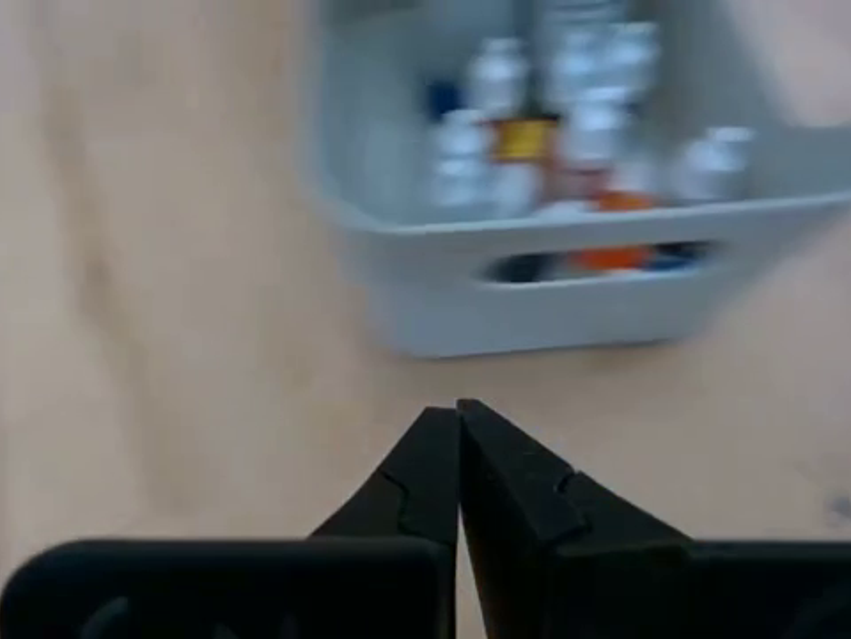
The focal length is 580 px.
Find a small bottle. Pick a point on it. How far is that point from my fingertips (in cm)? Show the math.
Where the fingertips would meet: pixel (456, 420), depth ≈ 10.9 cm
Small bottle: pixel (571, 77), depth ≈ 20.9 cm
Ahead = object depth - fingertip depth = 20.9 - 10.9 = 10.0 cm
Right of the fingertips ≈ 5.2 cm
Down from the fingertips ≈ -10.8 cm
Total distance = sqrt(ahead^2 + right^2 + down^2) = sqrt(10.0^2 + 5.2^2 + (-10.8)^2) = 15.6 cm
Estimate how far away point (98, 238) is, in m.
0.224
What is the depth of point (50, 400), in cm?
19.4
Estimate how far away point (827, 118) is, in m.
0.235
